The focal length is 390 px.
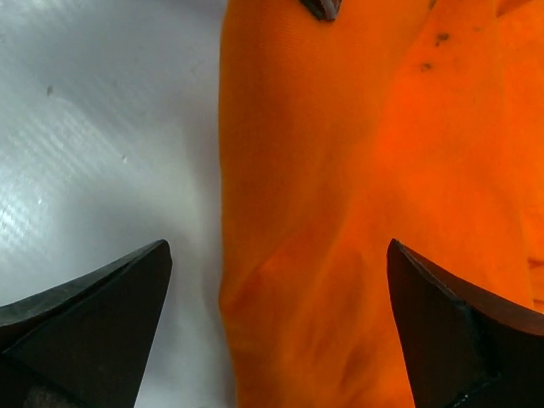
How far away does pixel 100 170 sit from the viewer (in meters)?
0.16

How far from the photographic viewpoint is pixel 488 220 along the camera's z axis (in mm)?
199

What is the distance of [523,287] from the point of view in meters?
0.21

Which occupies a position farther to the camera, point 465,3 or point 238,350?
point 465,3

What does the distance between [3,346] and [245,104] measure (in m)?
0.09

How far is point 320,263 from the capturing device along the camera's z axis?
0.511 ft

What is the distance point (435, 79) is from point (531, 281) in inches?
5.50

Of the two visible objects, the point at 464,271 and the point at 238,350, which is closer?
the point at 238,350

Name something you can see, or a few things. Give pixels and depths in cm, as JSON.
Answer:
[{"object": "orange t-shirt", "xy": [392, 156], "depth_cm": 18.2}]

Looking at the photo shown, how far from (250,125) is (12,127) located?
0.09 metres

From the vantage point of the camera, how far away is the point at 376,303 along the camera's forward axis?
0.18m

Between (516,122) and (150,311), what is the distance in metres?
0.21

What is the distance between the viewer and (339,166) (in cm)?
14.3

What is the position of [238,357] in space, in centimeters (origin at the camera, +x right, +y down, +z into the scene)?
(-1.4, 6.4, 16.3)

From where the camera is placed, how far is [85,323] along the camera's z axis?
93 mm

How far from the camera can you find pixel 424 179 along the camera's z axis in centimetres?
18.8

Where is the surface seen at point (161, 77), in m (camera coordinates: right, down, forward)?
(-0.046, -0.052, 0.163)

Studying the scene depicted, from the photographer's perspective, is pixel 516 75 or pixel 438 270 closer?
pixel 438 270
